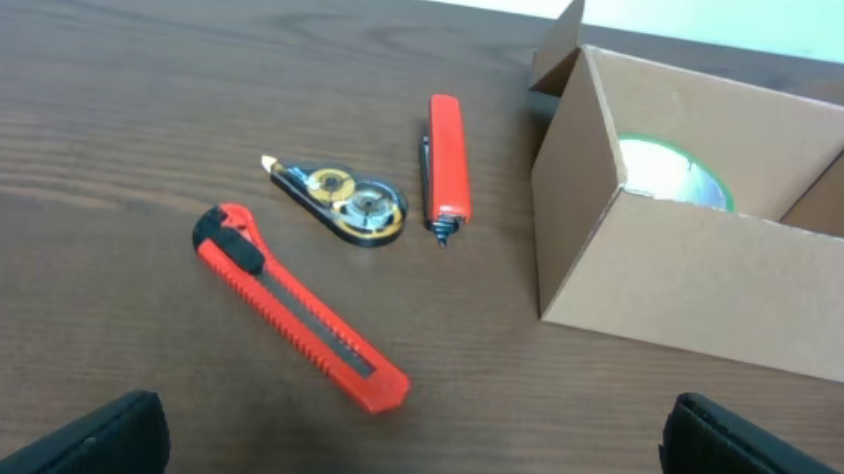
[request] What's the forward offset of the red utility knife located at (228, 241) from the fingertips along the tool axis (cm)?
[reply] 17.6 cm
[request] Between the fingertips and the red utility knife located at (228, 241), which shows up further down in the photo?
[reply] the fingertips
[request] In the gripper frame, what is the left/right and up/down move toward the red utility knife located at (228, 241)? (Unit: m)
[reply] 0.094 m to the left and 0.054 m down
